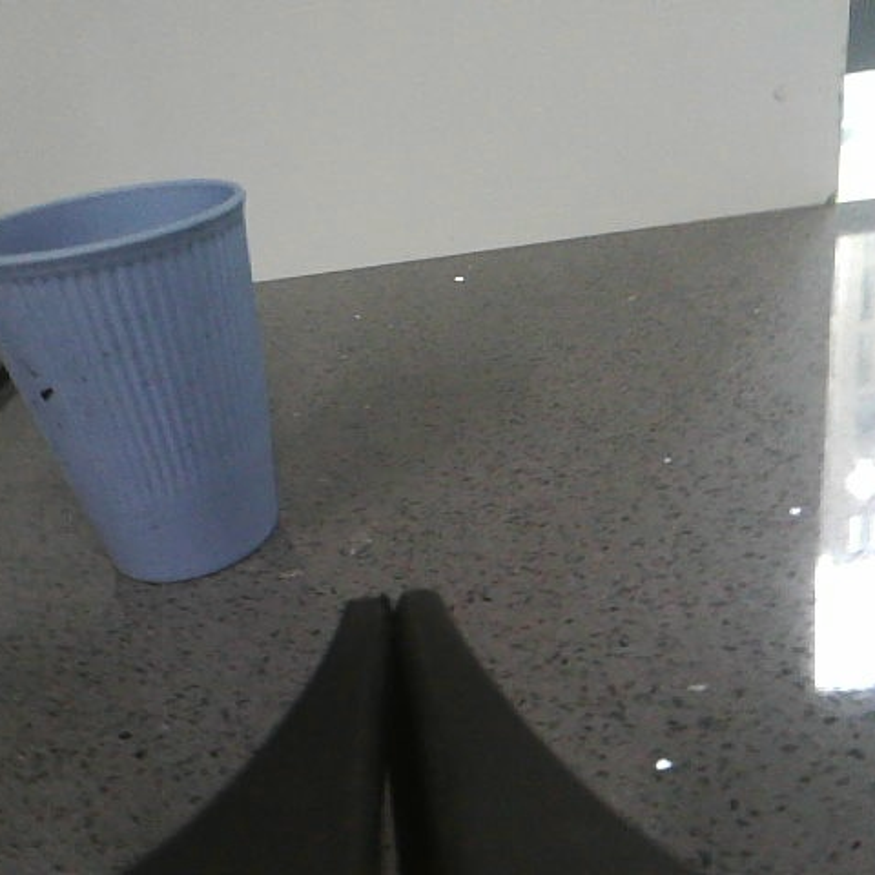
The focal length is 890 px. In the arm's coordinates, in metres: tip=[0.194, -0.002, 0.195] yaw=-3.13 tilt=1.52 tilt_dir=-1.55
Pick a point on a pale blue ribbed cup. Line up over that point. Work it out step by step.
Pale blue ribbed cup: at (113, 296)
Going straight down, the gripper lands: below the image
Error right in the image ~ -0.069 m
Error up in the image ~ 0.127 m
Image right, in the arm's axes = (cos(yaw), sin(yaw)) = (cos(-3.13), sin(-3.13)) = (-1.000, -0.012)
Image up, in the arm's axes = (-sin(yaw), cos(yaw)) = (0.012, -1.000)
Move = error right * image right + error up * image up = -0.069 * (-1.000, -0.012) + 0.127 * (0.012, -1.000) = (0.071, -0.126) m
Goal = tip + move = (0.194, -0.002) + (0.071, -0.126) = (0.265, -0.128) m
Length of the move = sqrt(0.071**2 + (-0.126)**2) = 0.145 m
Lined up to begin with (within 0.02 m)? 0.145 >= 0.02, so no
